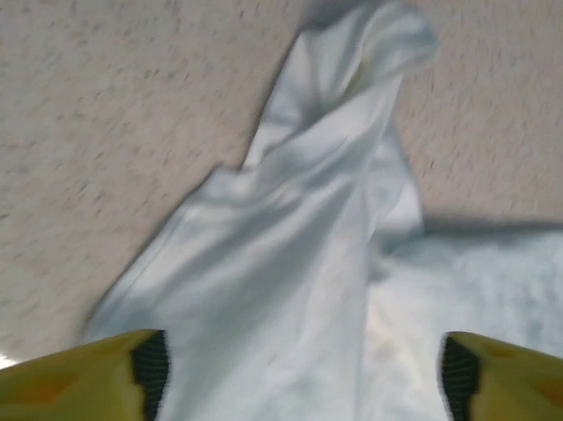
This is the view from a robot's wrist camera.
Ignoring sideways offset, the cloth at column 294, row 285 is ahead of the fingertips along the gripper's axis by 13.6 cm.
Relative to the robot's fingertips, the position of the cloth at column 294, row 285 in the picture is higher.
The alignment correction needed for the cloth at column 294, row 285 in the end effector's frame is 0.5 cm left and 8.8 cm down.
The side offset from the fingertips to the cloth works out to 0.5 cm left.
